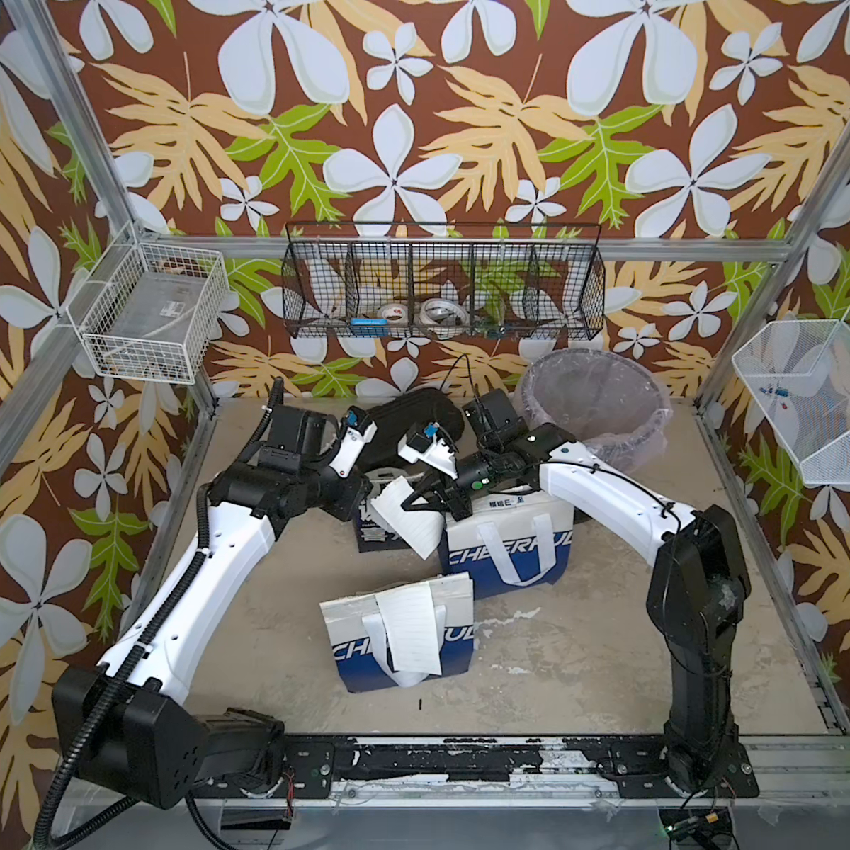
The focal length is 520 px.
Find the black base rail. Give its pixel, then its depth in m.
(513, 765), 0.765 m
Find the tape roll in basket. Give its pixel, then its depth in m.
(444, 316), 0.994 m
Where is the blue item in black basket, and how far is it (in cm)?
(361, 326), 91.5 cm
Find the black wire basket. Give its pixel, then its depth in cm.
(389, 281), 99.5 cm
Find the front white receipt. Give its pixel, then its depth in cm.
(408, 614), 67.8 cm
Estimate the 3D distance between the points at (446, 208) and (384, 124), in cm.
16.6
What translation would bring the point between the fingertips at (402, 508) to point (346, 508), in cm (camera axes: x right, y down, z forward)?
-7.0, -1.2, -10.4
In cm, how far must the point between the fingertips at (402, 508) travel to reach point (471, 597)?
18.6
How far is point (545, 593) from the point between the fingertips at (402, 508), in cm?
31.9
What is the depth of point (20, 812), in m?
0.69
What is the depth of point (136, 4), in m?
0.70
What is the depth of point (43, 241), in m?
0.74
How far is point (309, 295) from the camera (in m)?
1.03
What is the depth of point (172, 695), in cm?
41.2
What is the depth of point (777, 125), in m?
0.81
